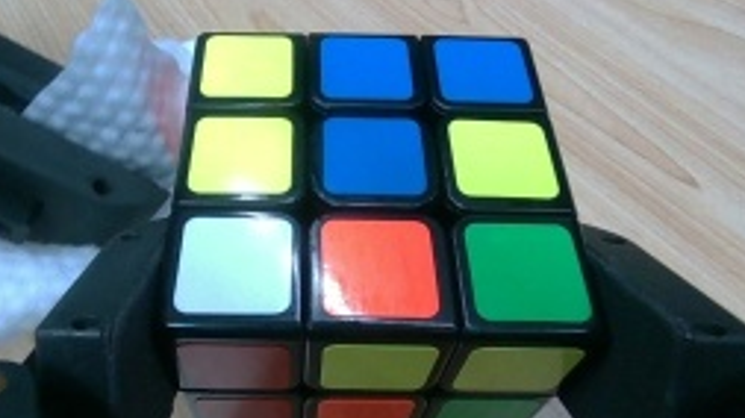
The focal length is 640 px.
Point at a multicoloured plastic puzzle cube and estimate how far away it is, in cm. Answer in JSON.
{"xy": [369, 198], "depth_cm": 7.9}
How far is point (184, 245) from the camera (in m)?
0.076
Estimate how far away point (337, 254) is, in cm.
7.5
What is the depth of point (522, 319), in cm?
7.1
